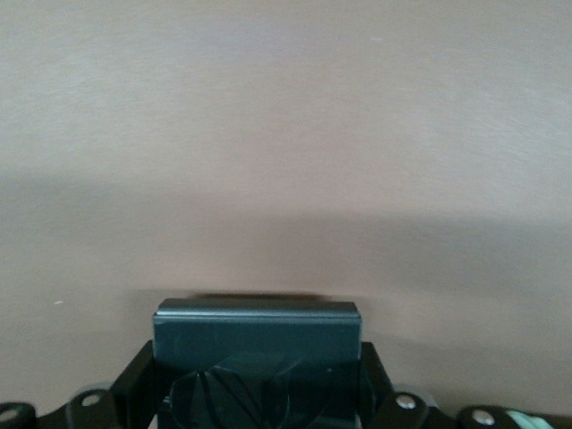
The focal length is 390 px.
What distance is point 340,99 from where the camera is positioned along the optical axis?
0.150 m

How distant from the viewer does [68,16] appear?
0.144 metres

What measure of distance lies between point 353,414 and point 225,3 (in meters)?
0.157

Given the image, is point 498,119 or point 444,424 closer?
point 444,424

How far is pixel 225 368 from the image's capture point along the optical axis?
13.5 cm

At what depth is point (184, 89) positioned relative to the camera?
0.148 meters

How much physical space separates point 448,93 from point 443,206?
45mm

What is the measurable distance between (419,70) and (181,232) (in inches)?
4.46

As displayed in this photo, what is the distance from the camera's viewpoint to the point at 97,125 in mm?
149

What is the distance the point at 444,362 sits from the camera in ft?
0.544

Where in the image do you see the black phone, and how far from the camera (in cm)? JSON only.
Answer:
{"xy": [256, 330], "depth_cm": 13.3}

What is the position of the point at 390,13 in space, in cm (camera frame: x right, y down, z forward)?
(4.0, -7.7, 14.6)

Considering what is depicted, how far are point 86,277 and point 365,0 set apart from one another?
0.508 feet

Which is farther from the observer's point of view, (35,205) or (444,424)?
(35,205)

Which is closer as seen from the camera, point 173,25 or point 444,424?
point 444,424

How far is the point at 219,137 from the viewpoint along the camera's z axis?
0.151m

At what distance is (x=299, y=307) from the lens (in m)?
0.137

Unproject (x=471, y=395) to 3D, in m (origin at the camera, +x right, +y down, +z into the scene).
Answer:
(0.082, 0.080, 0.168)
